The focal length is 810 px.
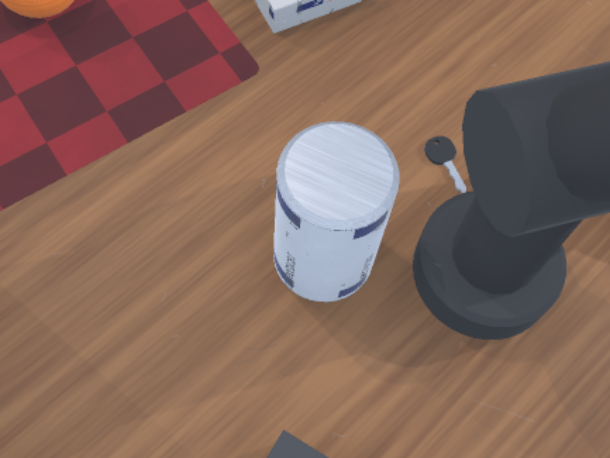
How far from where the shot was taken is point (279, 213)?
0.45 metres

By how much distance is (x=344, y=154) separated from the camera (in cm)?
43.7

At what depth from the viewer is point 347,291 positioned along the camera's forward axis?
0.52 metres

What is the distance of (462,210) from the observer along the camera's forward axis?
524mm

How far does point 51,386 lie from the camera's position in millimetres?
500

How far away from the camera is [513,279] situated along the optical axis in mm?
480

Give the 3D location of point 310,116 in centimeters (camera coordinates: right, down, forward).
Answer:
(0.4, -8.2, 58.8)

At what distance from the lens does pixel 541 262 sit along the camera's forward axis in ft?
1.52

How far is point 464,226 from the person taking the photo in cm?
48.3

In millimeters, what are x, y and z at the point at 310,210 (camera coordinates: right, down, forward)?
(3, -10, 422)

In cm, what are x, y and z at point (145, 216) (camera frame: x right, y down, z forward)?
(-10.8, -0.9, 54.9)

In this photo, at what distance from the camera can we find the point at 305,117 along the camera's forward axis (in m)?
0.59
